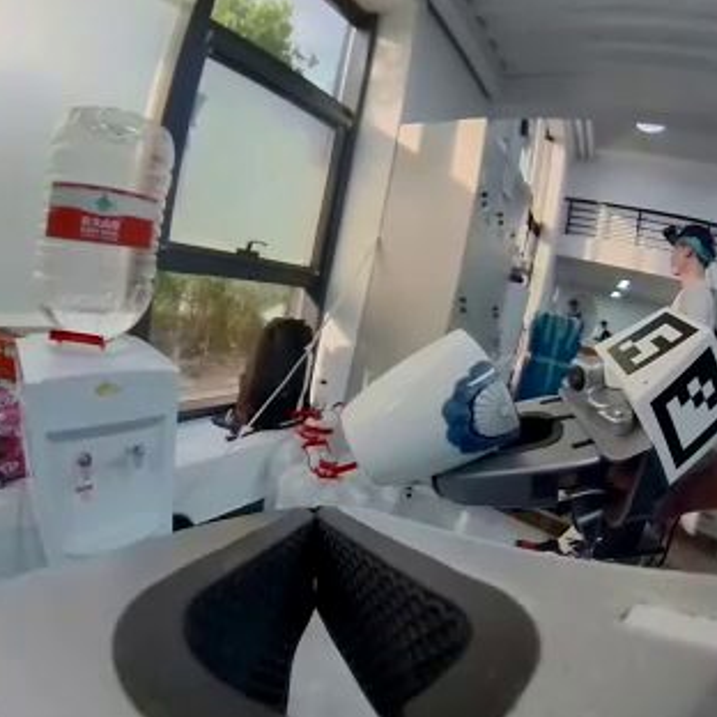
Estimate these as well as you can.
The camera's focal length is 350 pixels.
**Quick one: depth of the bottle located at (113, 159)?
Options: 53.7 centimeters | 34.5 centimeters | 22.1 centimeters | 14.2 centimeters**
53.7 centimeters

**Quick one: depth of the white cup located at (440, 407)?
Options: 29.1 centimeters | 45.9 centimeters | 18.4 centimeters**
18.4 centimeters

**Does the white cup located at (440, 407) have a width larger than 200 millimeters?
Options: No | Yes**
No

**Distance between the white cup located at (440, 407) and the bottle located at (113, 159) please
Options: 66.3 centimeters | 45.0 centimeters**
66.3 centimeters

